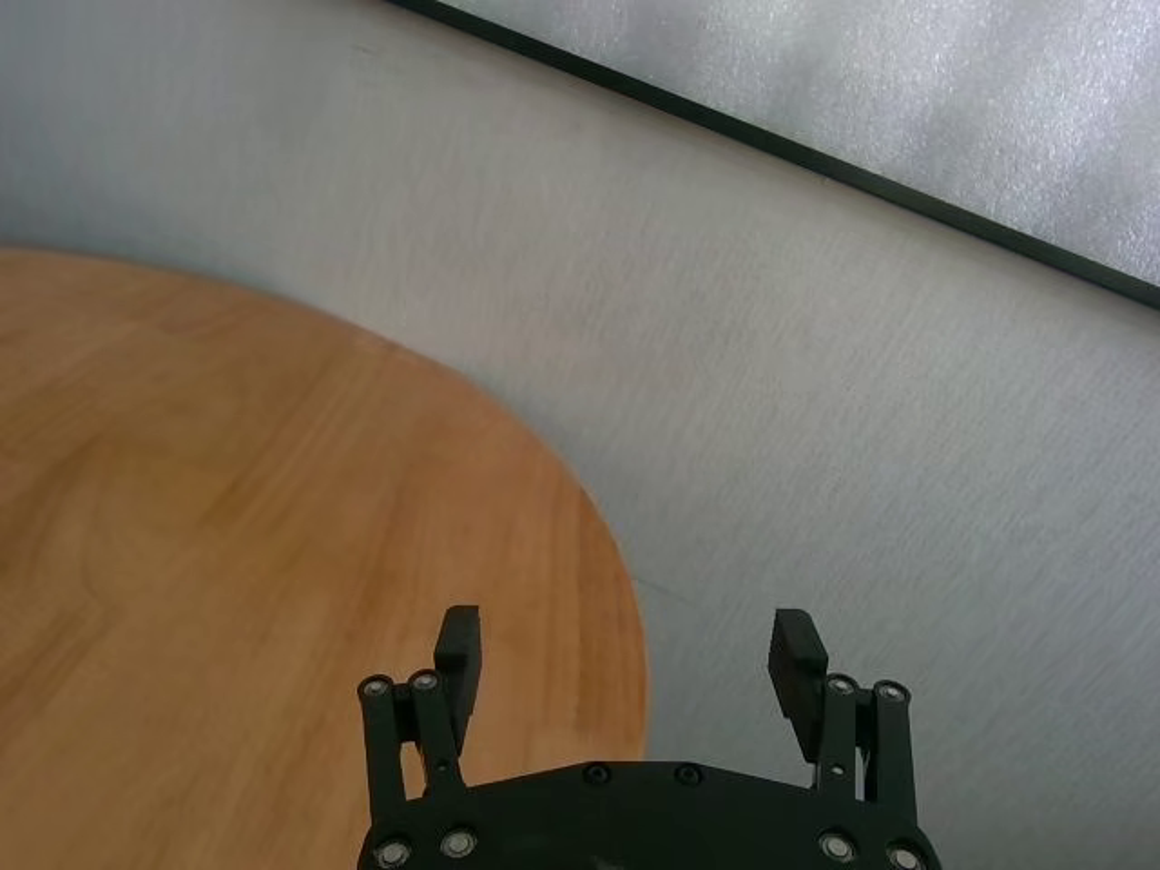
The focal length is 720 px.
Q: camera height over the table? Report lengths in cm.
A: 25.3
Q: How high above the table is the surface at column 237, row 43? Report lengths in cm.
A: 17.6
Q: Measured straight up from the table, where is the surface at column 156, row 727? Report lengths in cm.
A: 0.0
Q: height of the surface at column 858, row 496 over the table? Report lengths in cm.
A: 3.7
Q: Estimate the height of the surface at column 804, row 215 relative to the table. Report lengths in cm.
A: 20.9
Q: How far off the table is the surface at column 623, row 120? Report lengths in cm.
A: 22.2
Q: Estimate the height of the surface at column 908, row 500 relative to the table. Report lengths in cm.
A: 5.0
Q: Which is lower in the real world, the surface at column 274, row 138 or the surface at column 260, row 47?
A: surface at column 274, row 138
